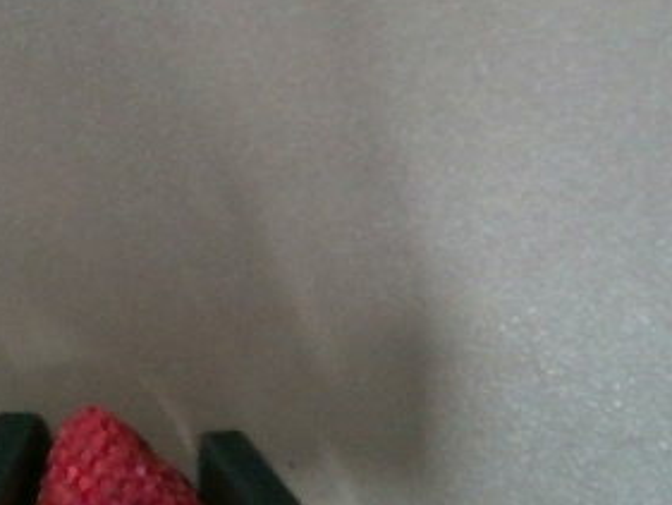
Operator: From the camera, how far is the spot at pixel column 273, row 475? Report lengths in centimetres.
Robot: About 14.3 cm from the camera.
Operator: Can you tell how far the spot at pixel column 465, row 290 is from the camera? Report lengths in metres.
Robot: Approximately 0.146 m.
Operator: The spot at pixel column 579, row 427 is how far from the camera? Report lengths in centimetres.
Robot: The camera is 15.1 cm from the spot at pixel column 579, row 427.
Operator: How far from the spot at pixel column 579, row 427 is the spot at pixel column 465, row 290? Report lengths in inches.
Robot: About 1.1 in.
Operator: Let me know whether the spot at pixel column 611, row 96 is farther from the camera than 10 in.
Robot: No.
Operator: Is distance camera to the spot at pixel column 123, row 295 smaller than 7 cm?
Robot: No.
